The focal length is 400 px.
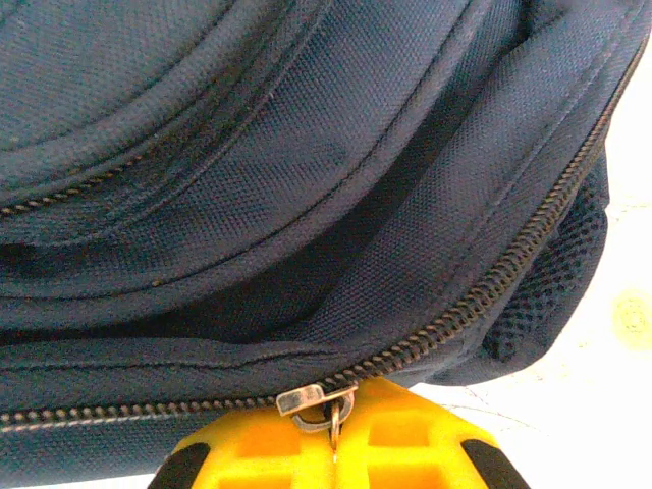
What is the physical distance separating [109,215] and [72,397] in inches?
1.25

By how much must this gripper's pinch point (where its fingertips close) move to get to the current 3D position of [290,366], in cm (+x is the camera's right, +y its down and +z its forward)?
(-0.8, -1.4, -2.4)

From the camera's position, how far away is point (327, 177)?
0.078 metres

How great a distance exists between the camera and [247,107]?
75 mm

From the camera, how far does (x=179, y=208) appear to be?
77 millimetres

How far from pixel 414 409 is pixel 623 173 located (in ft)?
0.733

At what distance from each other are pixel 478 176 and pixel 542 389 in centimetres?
15.2

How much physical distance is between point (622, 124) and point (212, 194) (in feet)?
0.826

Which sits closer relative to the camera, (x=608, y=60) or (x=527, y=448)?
(x=608, y=60)

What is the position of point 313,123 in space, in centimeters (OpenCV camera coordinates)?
(-0.3, -2.3, 7.8)

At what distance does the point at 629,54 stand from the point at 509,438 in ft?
0.531

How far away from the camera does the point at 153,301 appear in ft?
0.249

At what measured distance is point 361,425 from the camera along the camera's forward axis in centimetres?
6.8

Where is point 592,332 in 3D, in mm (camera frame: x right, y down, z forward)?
(133, 45, 199)

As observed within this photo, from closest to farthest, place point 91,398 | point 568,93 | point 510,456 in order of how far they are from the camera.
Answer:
1. point 91,398
2. point 568,93
3. point 510,456

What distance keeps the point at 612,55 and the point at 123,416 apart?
0.398ft

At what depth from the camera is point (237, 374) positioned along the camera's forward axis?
0.223 feet

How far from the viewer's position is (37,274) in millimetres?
74

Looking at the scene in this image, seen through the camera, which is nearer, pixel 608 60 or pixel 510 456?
pixel 608 60

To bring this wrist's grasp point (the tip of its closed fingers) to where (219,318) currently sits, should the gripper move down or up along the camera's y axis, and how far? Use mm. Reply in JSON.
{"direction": "up", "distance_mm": 20}

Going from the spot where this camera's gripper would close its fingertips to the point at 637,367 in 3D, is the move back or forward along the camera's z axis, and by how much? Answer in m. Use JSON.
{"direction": "forward", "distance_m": 0.106}

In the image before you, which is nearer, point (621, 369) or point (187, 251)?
point (187, 251)

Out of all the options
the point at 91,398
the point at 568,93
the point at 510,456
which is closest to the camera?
the point at 91,398

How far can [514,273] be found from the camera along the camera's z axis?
0.248ft

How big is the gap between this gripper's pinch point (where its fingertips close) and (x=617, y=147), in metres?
0.228

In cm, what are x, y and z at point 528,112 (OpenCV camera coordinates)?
(4.4, -2.9, 8.6)

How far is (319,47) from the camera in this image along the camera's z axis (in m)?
0.076
